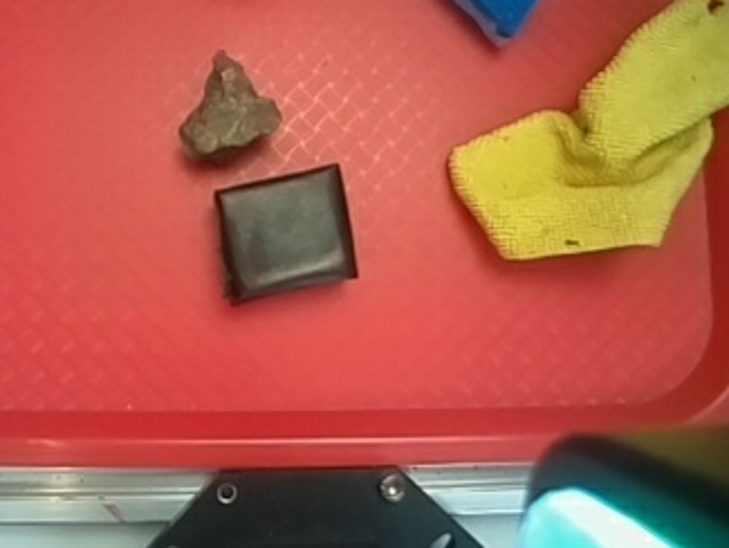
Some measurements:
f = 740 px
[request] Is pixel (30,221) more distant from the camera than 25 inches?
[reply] no
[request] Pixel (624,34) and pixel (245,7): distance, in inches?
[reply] 5.9
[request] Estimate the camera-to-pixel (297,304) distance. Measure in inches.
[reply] 10.9
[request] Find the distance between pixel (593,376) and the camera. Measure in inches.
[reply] 11.6
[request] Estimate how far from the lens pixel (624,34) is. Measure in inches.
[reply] 11.8
